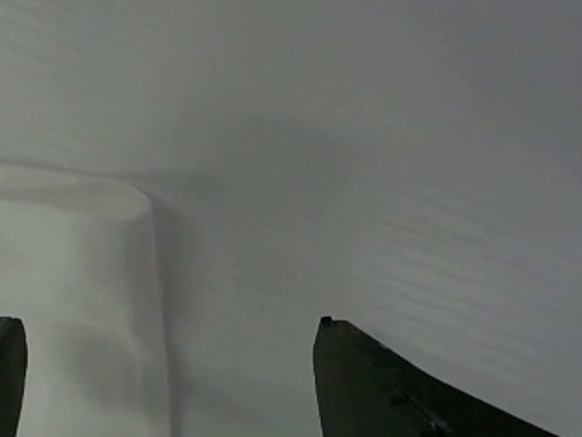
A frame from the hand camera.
**Question:** Please tell me the depth of the point at <547, 137> as seen from the camera. Roughly is fine. Tell me briefly.
**Answer:** The estimated depth of the point at <547, 137> from the camera is 175 mm.

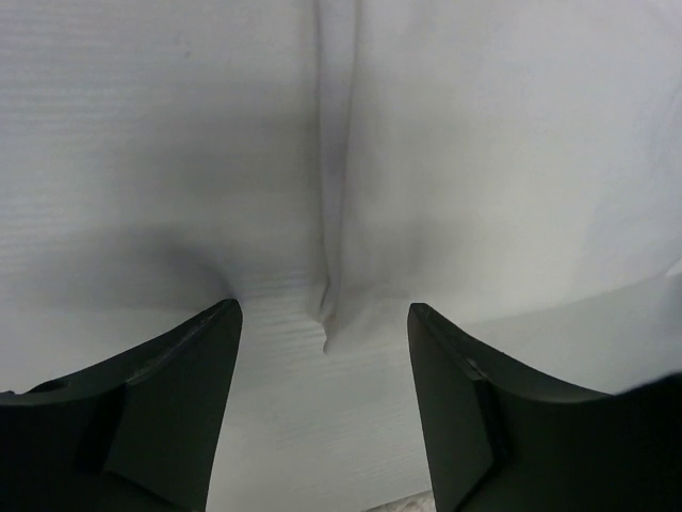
**Question:** Please tell me the depth of the point at <321, 396> as seen from the camera. Roughly is fine. Tell me briefly.
**Answer:** The estimated depth of the point at <321, 396> from the camera is 184 mm.

